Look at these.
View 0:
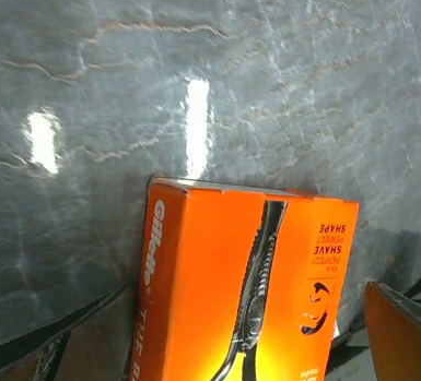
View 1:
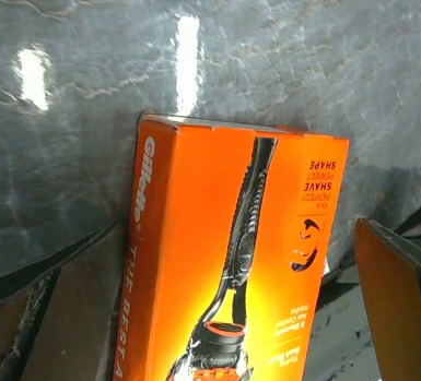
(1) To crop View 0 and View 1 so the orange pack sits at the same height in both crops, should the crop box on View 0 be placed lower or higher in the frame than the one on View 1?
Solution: lower
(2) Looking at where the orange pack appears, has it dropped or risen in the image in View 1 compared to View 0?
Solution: risen
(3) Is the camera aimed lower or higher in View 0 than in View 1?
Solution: higher
